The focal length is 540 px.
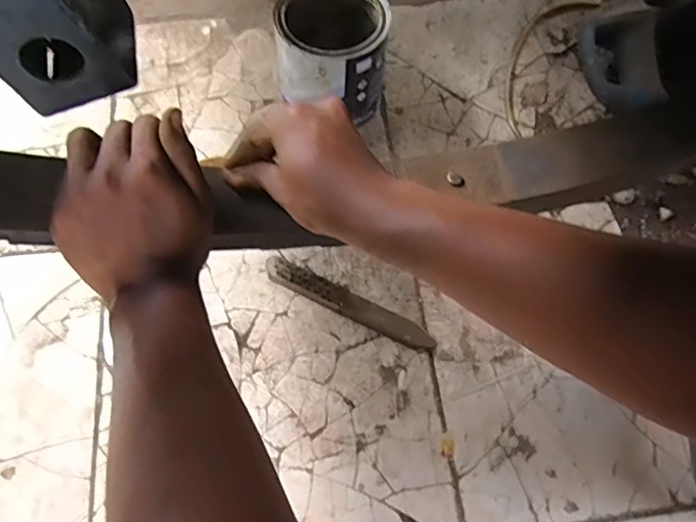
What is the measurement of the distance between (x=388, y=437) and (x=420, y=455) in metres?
0.042

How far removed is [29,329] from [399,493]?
1.594ft

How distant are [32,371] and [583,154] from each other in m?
0.654

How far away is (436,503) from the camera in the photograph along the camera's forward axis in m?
0.607

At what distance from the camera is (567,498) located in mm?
608

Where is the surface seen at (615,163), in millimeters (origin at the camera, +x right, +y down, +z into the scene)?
(243, -88, 494)

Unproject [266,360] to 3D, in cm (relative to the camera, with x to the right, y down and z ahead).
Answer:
(-10.0, 12.2, 66.9)

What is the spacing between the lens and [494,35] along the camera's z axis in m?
0.870

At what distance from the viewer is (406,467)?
620 millimetres

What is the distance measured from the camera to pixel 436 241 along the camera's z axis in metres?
0.330

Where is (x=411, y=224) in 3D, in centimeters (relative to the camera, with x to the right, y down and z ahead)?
(4.0, -2.2, 33.8)

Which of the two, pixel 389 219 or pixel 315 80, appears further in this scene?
pixel 315 80

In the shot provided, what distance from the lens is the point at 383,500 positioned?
0.608 meters

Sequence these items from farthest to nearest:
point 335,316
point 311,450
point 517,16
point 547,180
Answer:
point 517,16 → point 335,316 → point 311,450 → point 547,180

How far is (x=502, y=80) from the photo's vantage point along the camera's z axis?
83.6 cm

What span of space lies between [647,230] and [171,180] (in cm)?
67.7

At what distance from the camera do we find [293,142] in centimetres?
36.9

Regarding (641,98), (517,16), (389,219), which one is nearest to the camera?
(389,219)

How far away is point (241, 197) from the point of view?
0.432 metres

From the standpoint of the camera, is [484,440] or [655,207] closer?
[484,440]

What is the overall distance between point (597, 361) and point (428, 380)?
389 mm

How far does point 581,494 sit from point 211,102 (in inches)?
28.06

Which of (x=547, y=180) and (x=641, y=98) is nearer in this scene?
(x=547, y=180)
